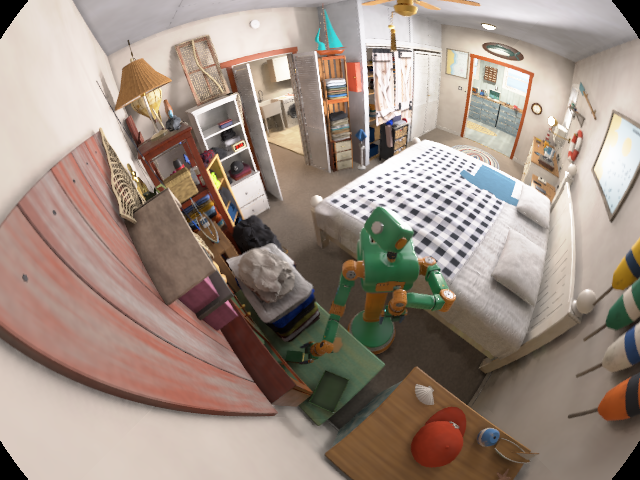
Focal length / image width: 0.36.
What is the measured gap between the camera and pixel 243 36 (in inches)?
76.95

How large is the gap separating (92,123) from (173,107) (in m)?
2.148

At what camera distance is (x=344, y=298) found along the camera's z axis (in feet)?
3.401

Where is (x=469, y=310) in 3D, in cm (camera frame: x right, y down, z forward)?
(97.7, 46.1, 121.6)

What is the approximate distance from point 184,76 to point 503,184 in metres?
3.896

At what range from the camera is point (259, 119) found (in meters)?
2.405

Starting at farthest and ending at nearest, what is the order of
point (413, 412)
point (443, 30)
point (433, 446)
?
point (443, 30)
point (413, 412)
point (433, 446)

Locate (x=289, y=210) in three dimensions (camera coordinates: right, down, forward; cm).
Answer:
(-43.2, -41.8, 318.6)

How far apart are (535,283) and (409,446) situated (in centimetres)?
135.5

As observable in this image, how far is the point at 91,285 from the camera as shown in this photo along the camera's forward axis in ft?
0.595

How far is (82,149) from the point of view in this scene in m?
0.283

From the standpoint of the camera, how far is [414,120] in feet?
13.302

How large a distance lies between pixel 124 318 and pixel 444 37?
6313 millimetres

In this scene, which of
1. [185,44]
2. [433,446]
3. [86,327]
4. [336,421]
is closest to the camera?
[86,327]

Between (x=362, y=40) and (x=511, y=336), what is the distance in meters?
3.630

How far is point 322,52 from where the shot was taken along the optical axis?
2.340 metres

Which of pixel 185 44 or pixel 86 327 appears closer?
pixel 86 327

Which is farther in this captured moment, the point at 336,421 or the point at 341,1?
the point at 341,1

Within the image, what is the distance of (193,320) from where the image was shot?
1.791ft

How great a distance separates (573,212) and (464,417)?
2228 mm

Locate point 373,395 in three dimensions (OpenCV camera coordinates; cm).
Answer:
(43.6, 126.7, 152.0)

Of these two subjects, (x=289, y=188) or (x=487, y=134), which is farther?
(x=487, y=134)

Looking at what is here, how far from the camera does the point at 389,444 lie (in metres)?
0.517
